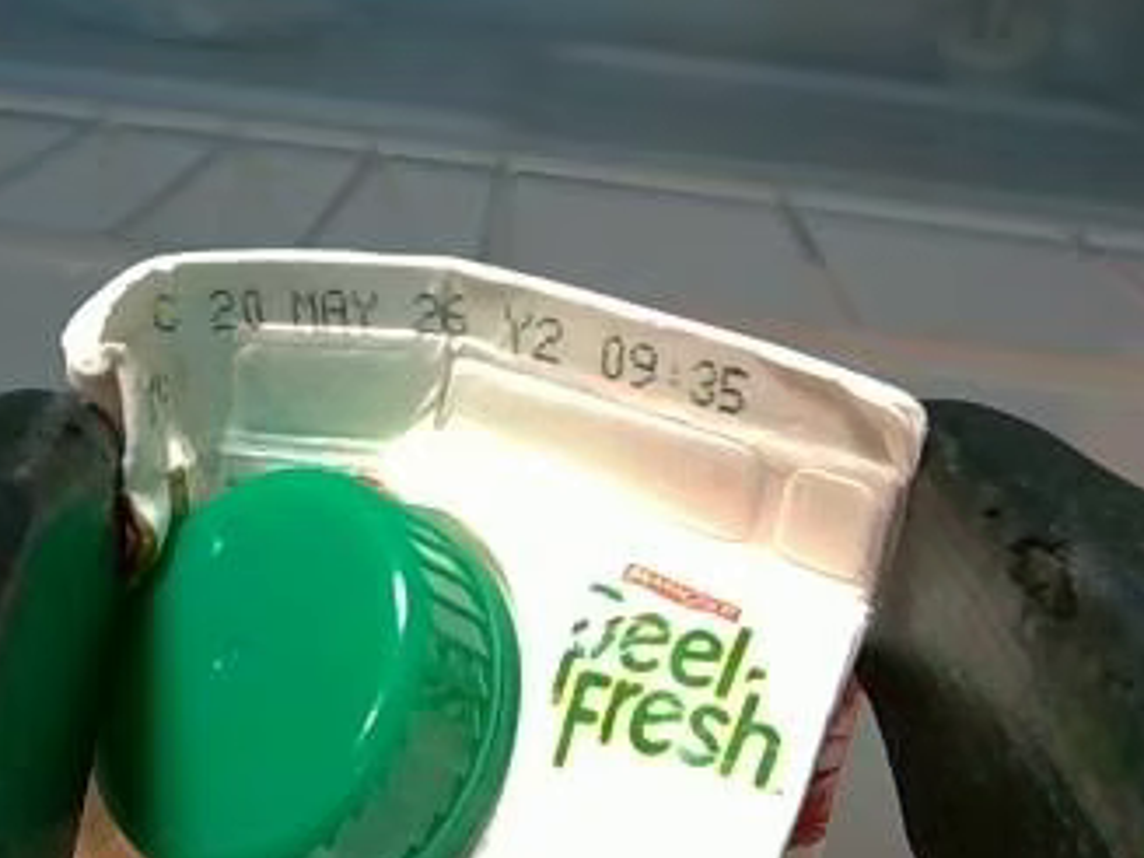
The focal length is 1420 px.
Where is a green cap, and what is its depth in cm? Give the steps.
Position in the image: (302, 754)
Endpoints: (129, 648), (509, 746)
Span in pixels = √((509 - 129)² + (746 - 648)²) = 392 px
Real span ≈ 2.4 cm
Distance = focal length × real span / span in pixels = 1420 × 2.4 / 392 = 8.7 cm
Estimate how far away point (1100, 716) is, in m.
0.066
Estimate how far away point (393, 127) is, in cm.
30.4
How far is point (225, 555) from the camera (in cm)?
8.9
